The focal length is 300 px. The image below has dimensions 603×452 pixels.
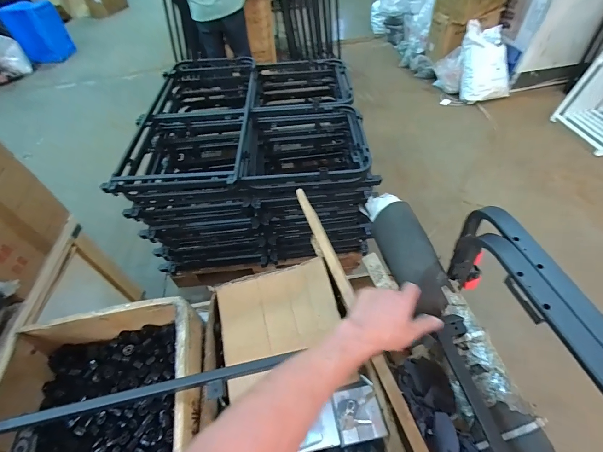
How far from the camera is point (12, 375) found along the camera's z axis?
577mm

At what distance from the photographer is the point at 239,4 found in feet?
6.445

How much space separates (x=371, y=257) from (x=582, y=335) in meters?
0.421

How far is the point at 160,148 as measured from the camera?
1.451 meters

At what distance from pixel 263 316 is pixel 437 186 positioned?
5.475 feet

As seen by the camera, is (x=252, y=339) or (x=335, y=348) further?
(x=252, y=339)

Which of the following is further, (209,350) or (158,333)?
(158,333)

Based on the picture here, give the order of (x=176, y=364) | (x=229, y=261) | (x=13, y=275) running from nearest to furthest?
1. (x=176, y=364)
2. (x=13, y=275)
3. (x=229, y=261)

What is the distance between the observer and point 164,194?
4.508 ft

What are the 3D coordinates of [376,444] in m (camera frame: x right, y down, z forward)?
(0.143, 0.419, 0.571)

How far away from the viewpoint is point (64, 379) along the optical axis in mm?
657

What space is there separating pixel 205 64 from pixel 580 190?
7.929ft

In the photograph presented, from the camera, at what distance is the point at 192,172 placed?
1.556 metres

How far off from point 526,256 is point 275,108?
1.275m

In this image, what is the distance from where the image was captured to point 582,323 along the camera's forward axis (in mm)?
371

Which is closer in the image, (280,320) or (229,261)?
(280,320)

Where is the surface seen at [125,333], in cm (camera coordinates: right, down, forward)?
(-41.1, 25.2, 69.8)

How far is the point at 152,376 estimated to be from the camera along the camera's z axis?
66.8 cm

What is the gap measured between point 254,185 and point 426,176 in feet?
4.364

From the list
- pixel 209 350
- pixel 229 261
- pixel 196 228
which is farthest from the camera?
pixel 229 261

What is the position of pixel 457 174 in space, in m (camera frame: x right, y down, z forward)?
(1.007, -0.331, 1.920)

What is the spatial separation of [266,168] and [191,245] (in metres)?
0.573

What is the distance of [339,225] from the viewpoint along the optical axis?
1475mm
